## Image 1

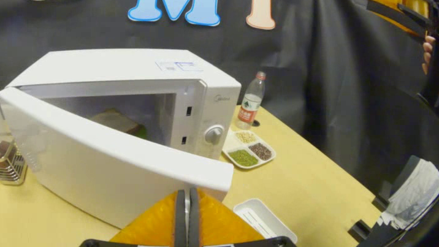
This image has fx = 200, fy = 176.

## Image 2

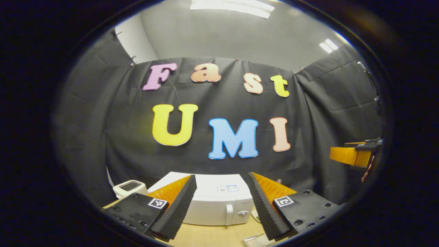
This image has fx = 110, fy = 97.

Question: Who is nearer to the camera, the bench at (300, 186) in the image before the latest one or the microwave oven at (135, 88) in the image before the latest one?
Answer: The microwave oven.

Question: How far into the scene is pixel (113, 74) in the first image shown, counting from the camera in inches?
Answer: 11.6 inches.

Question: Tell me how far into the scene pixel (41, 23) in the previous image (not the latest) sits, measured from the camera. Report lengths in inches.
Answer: 12.8 inches.

